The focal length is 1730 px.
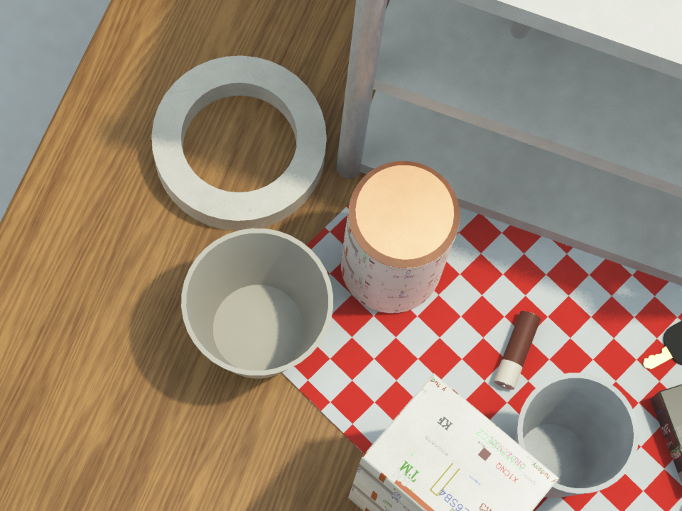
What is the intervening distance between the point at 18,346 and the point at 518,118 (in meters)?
0.36

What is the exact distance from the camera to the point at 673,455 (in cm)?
110.4

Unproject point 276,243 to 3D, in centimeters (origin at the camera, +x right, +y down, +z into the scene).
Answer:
(-4.0, -0.7, 106.7)

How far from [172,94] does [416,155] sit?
0.543ft

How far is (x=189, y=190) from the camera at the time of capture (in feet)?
3.68

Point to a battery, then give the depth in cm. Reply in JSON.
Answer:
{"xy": [517, 350], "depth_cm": 110.9}

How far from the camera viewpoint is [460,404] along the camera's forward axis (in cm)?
94.3

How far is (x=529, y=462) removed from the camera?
93.6cm

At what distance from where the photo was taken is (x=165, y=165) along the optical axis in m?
1.12

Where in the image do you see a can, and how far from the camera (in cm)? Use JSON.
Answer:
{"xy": [398, 235], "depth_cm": 101.4}

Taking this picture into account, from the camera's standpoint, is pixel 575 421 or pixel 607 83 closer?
pixel 607 83

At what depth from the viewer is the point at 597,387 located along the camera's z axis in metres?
1.02

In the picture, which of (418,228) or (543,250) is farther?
(543,250)

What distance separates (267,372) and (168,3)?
0.29 m

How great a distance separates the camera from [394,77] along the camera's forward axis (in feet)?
3.25

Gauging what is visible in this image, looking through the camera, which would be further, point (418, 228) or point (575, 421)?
point (575, 421)

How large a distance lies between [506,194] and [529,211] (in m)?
0.02

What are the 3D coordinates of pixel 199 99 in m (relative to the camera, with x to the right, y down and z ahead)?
(-0.093, -0.103, 1.142)

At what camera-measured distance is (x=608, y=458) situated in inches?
41.41
